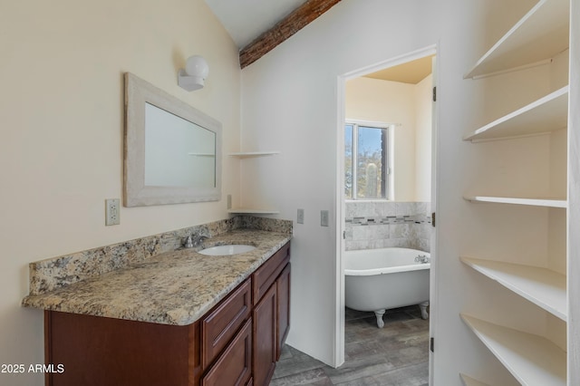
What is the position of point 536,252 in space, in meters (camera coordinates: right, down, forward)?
(1.20, 0.29, 1.23)

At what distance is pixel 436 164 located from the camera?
1.49m

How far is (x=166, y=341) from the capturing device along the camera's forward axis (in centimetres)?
79

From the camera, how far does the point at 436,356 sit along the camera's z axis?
1.48 m

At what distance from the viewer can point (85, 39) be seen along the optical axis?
998 mm

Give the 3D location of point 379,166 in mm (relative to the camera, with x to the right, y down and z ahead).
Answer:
(1201, -360, 3410)

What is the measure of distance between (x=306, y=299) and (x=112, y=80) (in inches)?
74.7

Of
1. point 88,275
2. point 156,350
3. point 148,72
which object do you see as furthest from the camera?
point 148,72

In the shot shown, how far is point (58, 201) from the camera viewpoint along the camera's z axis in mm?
917

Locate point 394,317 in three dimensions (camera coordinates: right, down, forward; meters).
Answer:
(1.07, 1.28, 2.59)

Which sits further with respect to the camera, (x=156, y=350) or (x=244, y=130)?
(x=244, y=130)

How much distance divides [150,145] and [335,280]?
1523mm

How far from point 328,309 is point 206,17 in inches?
92.4

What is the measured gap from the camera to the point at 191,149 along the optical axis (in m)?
1.69

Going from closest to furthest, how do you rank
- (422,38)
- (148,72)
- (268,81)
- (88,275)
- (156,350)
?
(156,350) → (88,275) → (148,72) → (422,38) → (268,81)

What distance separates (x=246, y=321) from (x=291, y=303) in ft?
3.22

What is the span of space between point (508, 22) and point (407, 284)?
2113 mm

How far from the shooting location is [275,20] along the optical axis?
2.11 meters

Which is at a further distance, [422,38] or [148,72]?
[422,38]

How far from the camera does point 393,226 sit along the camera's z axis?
3.28 metres

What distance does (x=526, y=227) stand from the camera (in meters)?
1.25

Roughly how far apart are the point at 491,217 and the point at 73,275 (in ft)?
6.30

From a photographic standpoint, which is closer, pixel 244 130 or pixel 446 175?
pixel 446 175
